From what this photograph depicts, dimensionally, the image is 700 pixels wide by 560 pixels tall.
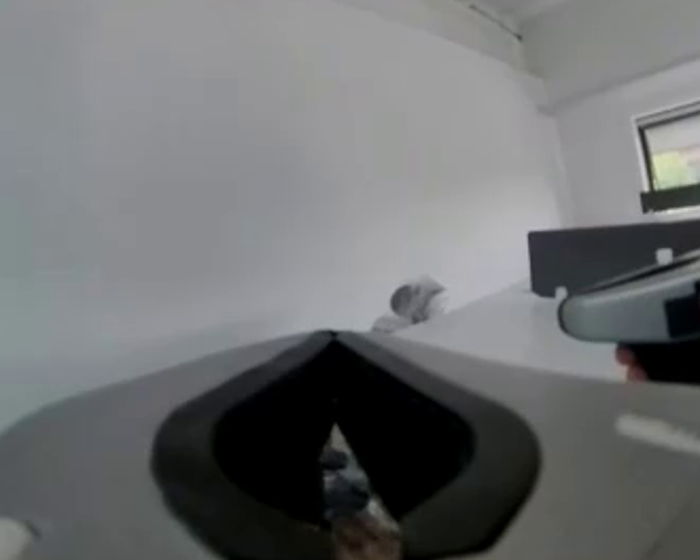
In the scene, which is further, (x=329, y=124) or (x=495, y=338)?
(x=329, y=124)

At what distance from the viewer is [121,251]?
1041mm

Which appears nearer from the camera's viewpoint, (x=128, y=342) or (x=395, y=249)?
(x=128, y=342)

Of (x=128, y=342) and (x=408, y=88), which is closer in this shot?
(x=128, y=342)

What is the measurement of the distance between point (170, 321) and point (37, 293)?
0.52 metres

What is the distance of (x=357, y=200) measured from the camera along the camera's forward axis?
5.194ft

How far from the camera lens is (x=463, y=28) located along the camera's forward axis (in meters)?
2.28

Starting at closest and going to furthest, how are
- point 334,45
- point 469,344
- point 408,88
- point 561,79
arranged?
1. point 469,344
2. point 334,45
3. point 408,88
4. point 561,79

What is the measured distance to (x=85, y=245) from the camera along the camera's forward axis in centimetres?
96.3

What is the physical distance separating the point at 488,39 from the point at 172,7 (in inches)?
118.48

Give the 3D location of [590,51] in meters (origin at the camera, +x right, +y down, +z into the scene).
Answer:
(2.560, -2.068, 2.299)

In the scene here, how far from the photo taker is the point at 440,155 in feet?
6.21

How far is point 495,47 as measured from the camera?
2569 mm

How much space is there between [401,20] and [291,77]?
131.8 centimetres

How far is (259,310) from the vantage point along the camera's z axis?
1385mm

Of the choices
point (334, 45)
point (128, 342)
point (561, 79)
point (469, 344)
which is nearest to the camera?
point (469, 344)

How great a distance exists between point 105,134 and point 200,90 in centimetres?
44.2

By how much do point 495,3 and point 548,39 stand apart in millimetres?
748

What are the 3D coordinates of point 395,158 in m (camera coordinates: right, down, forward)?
(0.268, -0.669, 1.696)

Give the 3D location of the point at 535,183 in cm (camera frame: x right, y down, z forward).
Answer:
(170.6, -77.9, 263.9)

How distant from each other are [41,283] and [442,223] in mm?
2018

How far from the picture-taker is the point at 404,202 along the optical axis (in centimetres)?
175.4

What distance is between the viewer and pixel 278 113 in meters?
1.29
